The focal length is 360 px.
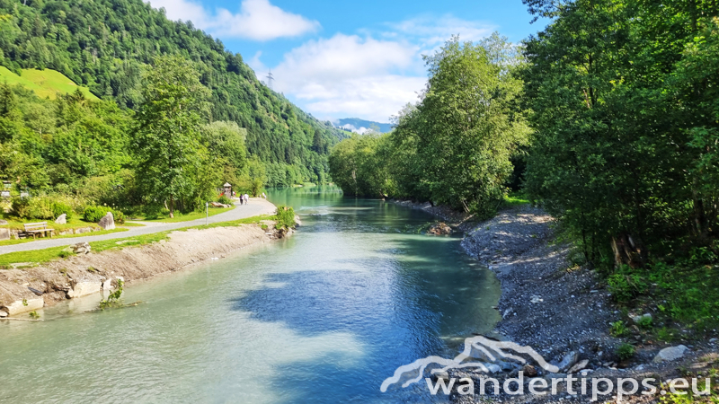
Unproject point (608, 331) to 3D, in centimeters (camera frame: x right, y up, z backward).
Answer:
(797, -415, -1147)

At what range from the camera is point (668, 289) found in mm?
12094

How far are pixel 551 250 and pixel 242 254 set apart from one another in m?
24.2

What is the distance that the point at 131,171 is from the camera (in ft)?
147

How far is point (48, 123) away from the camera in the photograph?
74.4 metres

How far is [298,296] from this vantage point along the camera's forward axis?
784 inches

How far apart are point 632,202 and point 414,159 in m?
38.9

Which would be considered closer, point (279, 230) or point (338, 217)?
point (279, 230)

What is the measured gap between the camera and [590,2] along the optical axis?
61.0 ft

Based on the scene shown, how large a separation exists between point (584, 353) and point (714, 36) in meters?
9.45

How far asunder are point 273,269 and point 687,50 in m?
23.9

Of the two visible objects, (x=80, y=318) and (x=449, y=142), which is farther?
(x=449, y=142)

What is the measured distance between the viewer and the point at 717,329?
9.23 meters

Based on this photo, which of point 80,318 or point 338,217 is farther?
point 338,217

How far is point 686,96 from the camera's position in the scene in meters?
11.7

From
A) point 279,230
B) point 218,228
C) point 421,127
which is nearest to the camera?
point 218,228

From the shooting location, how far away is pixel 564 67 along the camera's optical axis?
18.8 metres

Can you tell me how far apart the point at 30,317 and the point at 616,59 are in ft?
94.2

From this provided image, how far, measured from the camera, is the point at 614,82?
51.9ft

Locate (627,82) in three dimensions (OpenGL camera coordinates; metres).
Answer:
(10.87, 4.86, -14.54)

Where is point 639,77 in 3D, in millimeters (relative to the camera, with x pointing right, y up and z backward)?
(10757, 4783, -13781)

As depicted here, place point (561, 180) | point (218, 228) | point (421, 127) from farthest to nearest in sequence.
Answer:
point (421, 127) → point (218, 228) → point (561, 180)

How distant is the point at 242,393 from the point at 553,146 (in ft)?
49.8
